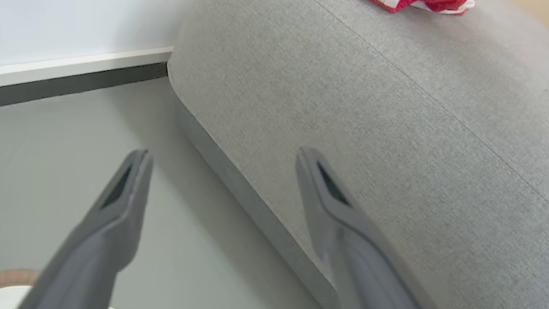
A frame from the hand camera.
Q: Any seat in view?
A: yes
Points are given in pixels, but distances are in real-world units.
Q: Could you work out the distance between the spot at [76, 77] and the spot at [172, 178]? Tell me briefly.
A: Roughly 9.0 inches.
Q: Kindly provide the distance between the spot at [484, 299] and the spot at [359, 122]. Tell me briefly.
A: 7.4 inches or so.
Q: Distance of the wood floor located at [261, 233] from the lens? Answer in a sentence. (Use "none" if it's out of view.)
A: none
